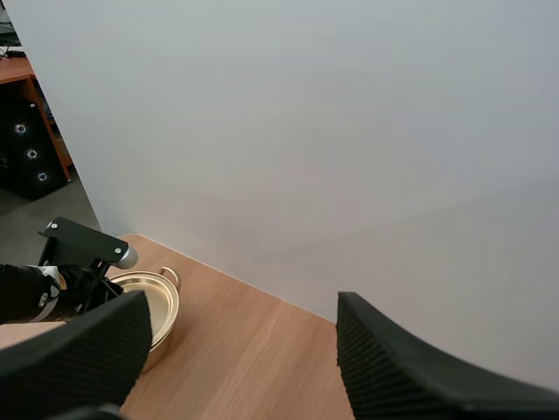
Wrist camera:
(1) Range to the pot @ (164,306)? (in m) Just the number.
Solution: 0.538
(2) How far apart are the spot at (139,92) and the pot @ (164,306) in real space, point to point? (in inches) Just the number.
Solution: 13.5
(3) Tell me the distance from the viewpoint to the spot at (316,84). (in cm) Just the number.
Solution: 38.9
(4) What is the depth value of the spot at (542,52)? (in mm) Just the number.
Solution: 282
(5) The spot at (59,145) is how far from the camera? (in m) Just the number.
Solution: 2.232
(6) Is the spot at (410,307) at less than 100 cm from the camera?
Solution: Yes.
